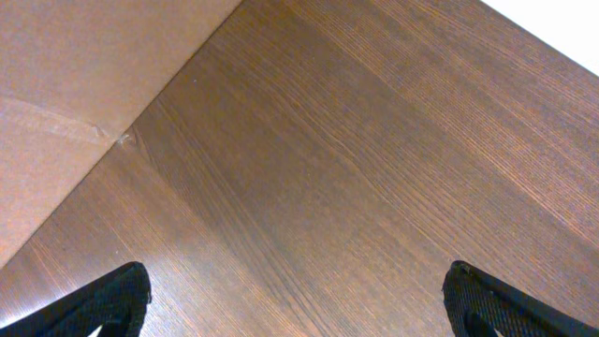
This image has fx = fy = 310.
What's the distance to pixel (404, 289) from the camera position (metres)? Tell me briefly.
Roughly 0.333 meters.

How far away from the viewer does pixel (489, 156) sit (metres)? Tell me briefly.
Estimated at 0.336 meters.

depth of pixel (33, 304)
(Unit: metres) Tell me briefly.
About 0.409 meters from the camera.

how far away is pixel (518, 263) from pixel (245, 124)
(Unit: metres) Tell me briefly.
Looks like 0.347 meters.

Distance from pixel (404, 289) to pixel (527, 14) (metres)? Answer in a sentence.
They're about 0.335 meters apart.

